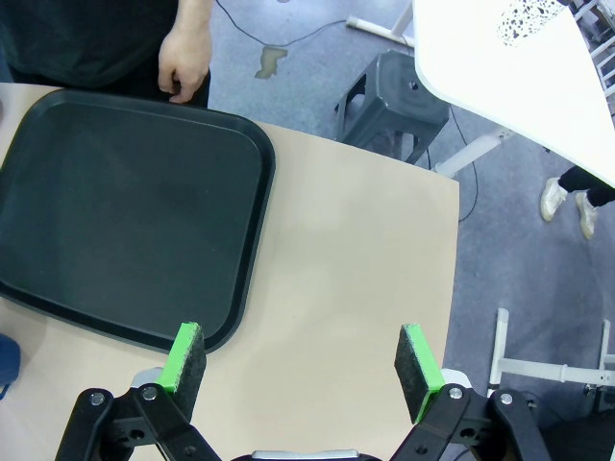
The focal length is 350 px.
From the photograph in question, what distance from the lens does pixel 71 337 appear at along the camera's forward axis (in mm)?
307

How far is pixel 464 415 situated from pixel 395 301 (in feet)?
1.021

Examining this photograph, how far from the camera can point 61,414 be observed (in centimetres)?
28.6

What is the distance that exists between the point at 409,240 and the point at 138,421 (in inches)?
14.45

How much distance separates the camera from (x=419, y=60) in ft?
1.520

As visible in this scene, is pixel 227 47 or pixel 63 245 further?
pixel 227 47

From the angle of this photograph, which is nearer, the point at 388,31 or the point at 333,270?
the point at 333,270

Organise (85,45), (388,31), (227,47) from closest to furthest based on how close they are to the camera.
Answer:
(85,45)
(227,47)
(388,31)

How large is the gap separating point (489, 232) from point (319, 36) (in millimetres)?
1173

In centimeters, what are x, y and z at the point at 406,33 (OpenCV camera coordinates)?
(50.5, -105.1, 151.6)

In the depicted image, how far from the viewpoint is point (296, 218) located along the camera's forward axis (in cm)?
38.1

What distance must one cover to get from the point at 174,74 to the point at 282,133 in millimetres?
159

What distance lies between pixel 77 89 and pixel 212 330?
341 millimetres

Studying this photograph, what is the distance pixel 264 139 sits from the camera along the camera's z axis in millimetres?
376

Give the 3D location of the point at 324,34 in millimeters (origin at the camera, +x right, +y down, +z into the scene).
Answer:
(76, -956, 1433)

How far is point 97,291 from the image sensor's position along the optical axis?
320 mm

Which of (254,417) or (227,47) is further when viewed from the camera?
(227,47)

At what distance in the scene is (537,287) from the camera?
1383 mm

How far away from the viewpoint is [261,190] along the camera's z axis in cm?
37.1

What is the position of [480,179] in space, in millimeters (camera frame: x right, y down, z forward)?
(774, -267, 1415)

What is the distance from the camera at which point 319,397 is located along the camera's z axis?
35.2cm

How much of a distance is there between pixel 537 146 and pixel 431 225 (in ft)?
5.409

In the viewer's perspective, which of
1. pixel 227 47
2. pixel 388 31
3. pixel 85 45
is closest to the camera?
pixel 85 45
